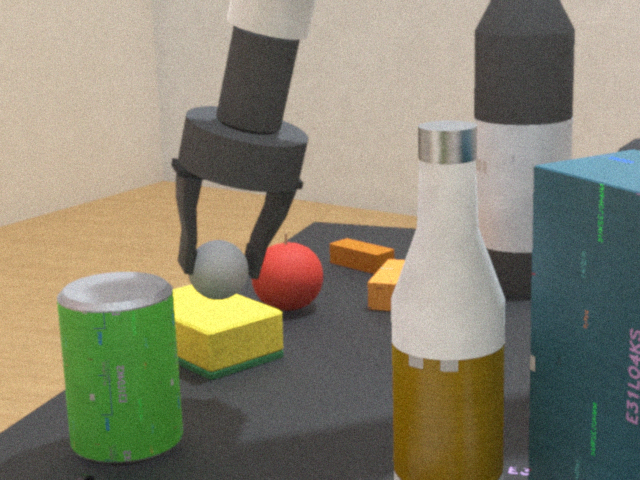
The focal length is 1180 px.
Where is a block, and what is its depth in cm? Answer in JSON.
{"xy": [360, 255], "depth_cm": 114.8}
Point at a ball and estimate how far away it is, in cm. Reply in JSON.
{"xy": [219, 270], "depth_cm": 81.4}
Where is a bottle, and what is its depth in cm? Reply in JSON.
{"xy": [448, 324], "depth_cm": 59.7}
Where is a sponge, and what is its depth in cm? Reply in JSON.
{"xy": [225, 333], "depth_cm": 88.8}
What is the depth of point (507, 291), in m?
1.066
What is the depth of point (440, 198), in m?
0.596
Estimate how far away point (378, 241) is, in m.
1.252
